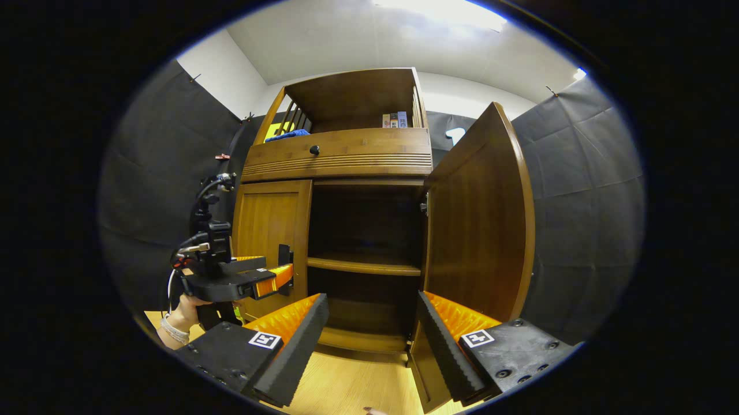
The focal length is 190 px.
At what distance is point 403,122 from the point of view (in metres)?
0.668

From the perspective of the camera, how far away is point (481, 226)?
0.515 ft

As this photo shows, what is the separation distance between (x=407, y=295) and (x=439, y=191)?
0.594m

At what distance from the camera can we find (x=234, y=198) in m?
0.930

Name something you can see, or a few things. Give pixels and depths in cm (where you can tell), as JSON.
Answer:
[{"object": "light wood floor", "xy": [358, 386]}, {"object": "shoe cabinet", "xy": [340, 153], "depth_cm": 43.5}, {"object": "white ceiling", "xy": [358, 40]}, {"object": "blue cloth", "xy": [287, 135], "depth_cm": 53.2}]

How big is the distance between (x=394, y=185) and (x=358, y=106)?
0.684m

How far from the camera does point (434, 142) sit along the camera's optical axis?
39.76 inches

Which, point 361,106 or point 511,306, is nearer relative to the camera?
point 511,306

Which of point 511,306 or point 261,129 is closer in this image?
point 511,306

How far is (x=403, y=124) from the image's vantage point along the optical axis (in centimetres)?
66.5

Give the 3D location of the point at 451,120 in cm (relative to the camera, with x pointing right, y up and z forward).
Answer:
(56.3, 72.2, 105.4)

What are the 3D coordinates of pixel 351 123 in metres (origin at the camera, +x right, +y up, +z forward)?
(-0.109, 0.556, 0.915)

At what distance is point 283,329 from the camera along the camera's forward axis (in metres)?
0.079

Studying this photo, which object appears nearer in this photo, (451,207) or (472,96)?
(451,207)

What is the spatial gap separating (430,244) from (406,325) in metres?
0.415

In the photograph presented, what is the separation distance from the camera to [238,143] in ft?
3.316

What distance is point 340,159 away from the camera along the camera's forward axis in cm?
43.0
